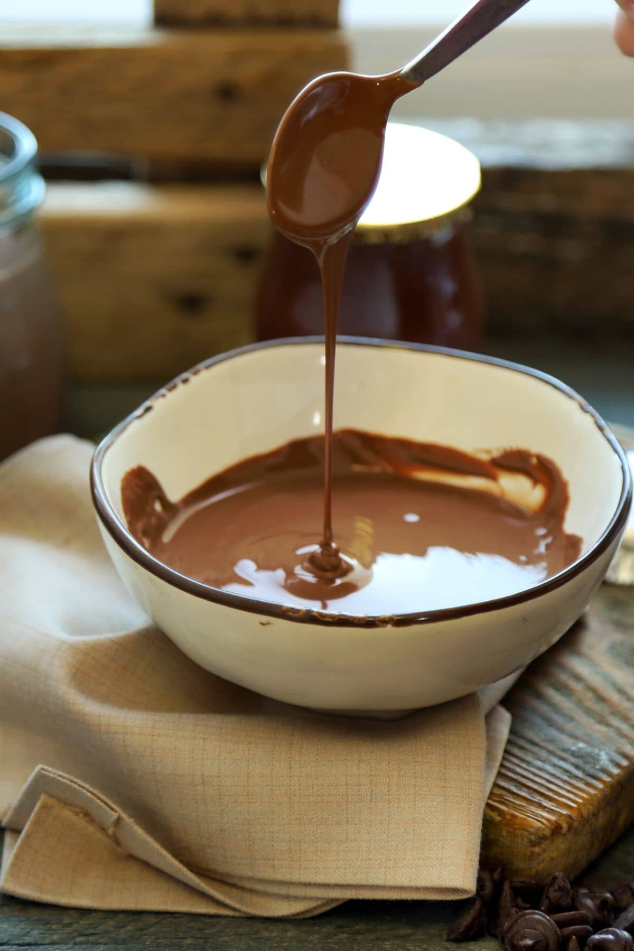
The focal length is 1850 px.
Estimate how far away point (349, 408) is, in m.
0.54
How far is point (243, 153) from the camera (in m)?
0.68
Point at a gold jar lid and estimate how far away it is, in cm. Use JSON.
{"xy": [418, 186], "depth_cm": 57.9}
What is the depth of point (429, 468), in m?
0.54
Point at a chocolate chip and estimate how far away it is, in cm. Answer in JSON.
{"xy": [503, 911], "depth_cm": 44.8}
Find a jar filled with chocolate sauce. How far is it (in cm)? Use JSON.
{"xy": [392, 256], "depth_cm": 57.7}
